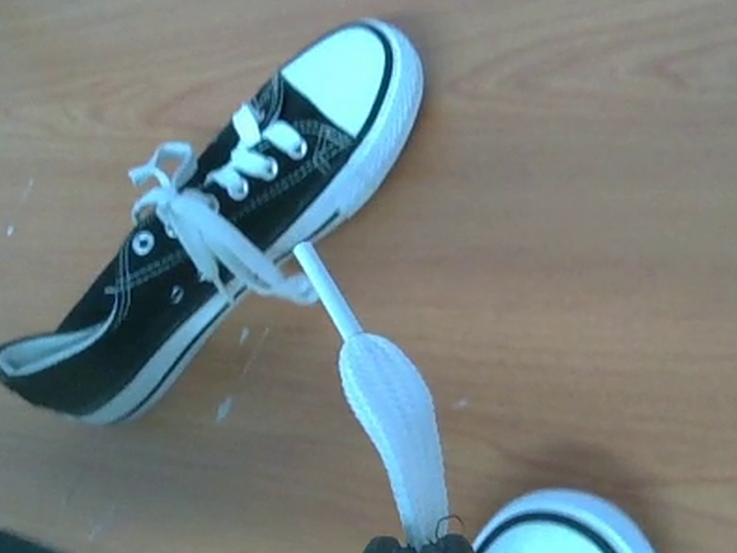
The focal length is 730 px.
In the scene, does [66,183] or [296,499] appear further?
[66,183]

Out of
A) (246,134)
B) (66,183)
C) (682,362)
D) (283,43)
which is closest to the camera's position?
(682,362)

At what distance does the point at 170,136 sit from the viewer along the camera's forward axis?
0.452 m

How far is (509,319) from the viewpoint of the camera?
1.043 feet

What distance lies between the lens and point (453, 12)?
1.300 ft

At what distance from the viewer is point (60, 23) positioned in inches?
21.46

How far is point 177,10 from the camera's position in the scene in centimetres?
49.5

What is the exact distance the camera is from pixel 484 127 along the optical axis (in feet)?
1.184

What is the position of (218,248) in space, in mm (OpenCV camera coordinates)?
(-66, -12, 331)

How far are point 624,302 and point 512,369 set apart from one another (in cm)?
5.5

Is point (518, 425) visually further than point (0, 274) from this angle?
No

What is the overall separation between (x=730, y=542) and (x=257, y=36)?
0.372 meters

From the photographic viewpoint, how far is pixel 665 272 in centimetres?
29.7

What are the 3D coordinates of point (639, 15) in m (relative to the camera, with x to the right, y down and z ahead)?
(0.130, -0.125, 0.348)

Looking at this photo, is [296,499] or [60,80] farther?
[60,80]

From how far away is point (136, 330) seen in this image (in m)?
0.351

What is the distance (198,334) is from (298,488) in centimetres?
9.7

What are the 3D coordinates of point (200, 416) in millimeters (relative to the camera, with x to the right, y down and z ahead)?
(-84, 70, 367)

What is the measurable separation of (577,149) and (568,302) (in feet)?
0.245

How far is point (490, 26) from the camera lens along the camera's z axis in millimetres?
382

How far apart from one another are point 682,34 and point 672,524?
220 mm

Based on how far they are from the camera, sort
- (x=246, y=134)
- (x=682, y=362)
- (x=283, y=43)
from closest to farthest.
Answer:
(x=682, y=362), (x=246, y=134), (x=283, y=43)

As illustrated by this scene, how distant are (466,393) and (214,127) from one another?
22.8cm
